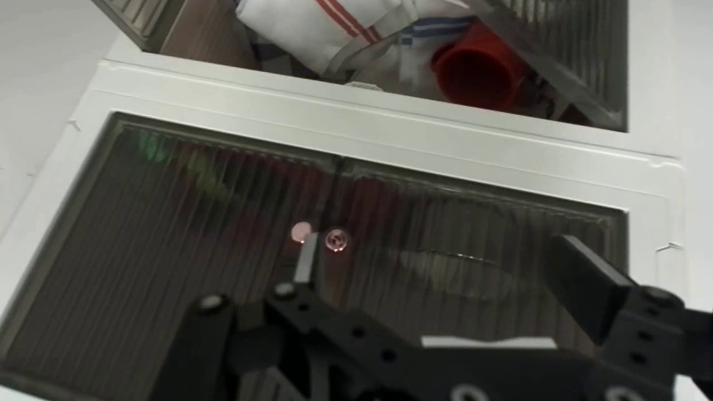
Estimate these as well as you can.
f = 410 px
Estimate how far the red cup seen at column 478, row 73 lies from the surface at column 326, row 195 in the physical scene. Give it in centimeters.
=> 26.5
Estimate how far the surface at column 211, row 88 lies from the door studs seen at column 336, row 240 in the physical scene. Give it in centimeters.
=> 16.3
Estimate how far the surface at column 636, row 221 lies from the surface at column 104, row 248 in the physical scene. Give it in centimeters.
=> 37.2
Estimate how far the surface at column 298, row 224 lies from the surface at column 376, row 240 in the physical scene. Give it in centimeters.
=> 5.7
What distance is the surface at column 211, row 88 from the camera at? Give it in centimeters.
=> 33.0
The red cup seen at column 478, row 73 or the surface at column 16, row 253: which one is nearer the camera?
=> surface at column 16, row 253
